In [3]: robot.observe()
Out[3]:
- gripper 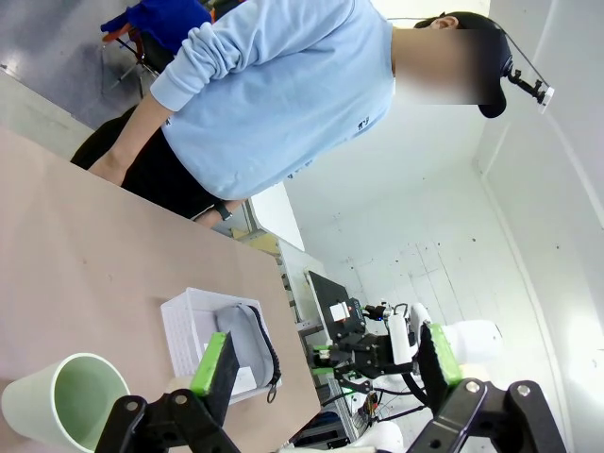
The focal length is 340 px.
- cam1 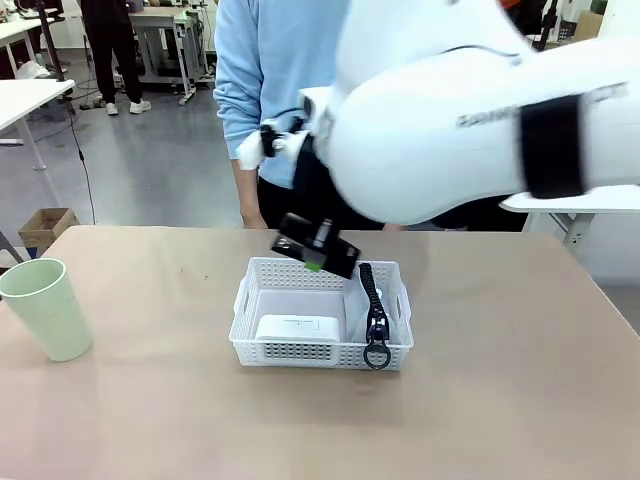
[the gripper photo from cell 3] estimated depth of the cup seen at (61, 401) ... 28 cm
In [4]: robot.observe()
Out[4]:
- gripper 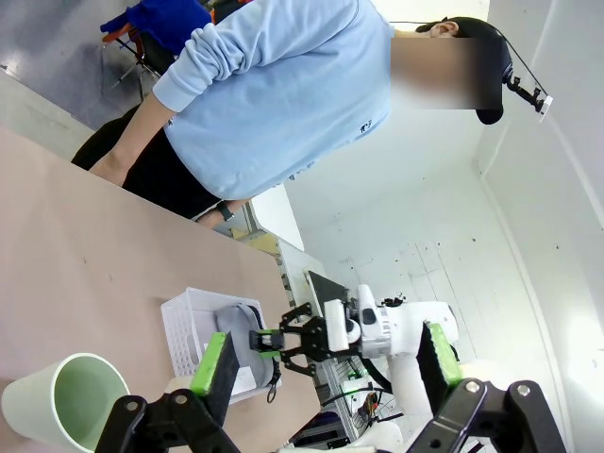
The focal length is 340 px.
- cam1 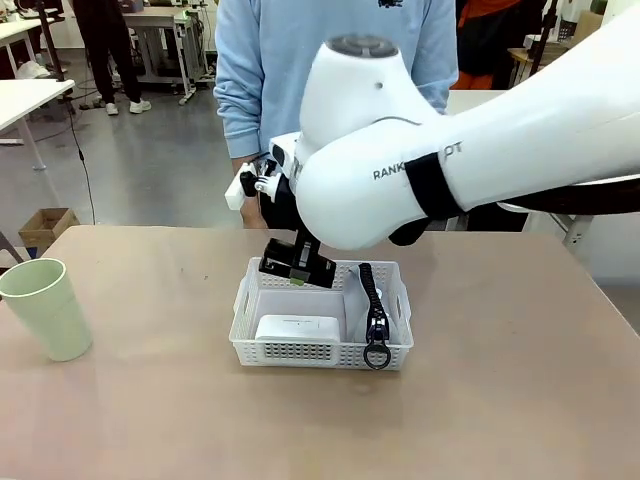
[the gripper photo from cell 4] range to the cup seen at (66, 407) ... 28 cm
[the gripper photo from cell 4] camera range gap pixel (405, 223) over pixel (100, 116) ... 147 cm
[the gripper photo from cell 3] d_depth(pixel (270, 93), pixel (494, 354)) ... 12 cm
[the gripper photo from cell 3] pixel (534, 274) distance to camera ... 259 cm
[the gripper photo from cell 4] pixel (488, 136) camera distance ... 281 cm
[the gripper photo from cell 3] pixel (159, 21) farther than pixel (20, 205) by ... 144 cm
